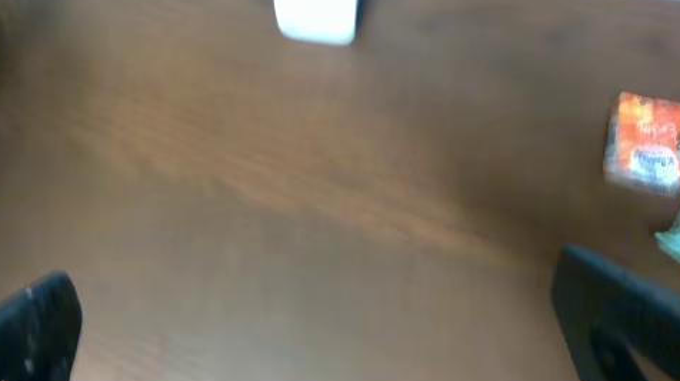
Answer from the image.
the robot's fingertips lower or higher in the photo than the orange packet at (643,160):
Lower
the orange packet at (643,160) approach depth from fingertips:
0.274 m
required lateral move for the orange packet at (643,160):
Right
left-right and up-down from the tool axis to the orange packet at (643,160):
0.288 m to the right, 0.112 m down
